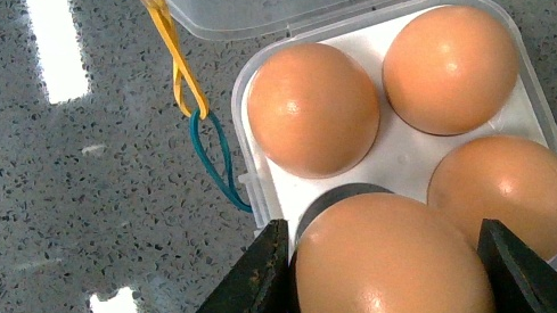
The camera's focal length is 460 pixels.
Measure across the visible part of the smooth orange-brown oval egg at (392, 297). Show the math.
True span: about 3.6 cm
Edge pixels: (297, 297), (492, 297)
Apparent span = 492 - 297 = 195 px
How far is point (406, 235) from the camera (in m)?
0.085
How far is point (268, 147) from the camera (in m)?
0.138
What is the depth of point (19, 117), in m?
0.193
